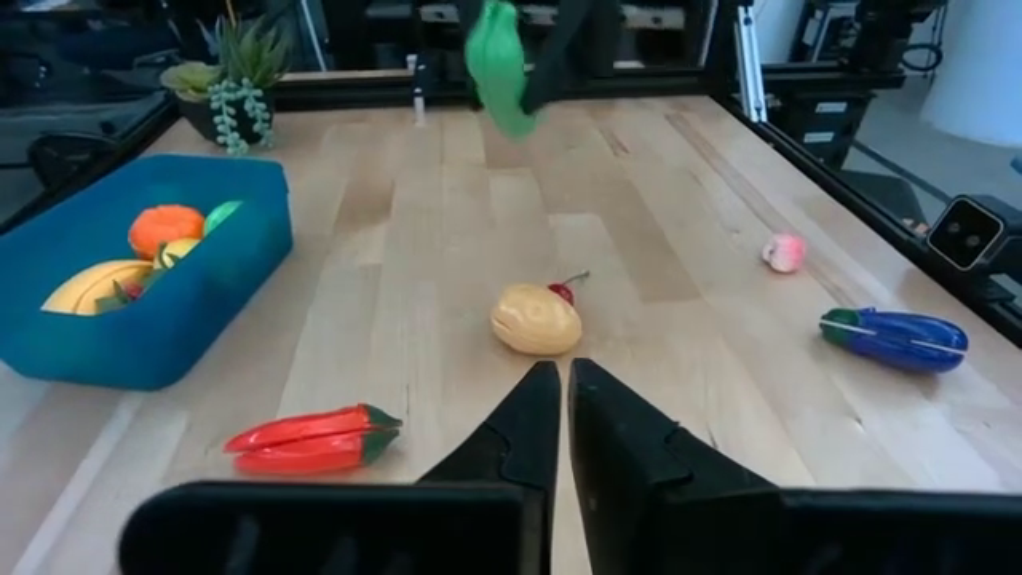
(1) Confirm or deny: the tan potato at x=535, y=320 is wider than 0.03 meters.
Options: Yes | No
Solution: Yes
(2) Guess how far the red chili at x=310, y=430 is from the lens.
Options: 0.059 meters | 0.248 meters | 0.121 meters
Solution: 0.248 meters
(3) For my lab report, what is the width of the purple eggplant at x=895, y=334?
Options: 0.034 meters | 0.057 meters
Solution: 0.034 meters
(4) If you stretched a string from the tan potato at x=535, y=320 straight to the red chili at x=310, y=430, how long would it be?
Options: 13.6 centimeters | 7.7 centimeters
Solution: 13.6 centimeters
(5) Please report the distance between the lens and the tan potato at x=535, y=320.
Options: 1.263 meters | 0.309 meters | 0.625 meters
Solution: 0.309 meters
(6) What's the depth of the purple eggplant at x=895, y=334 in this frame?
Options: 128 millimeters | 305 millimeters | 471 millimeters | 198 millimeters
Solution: 305 millimeters
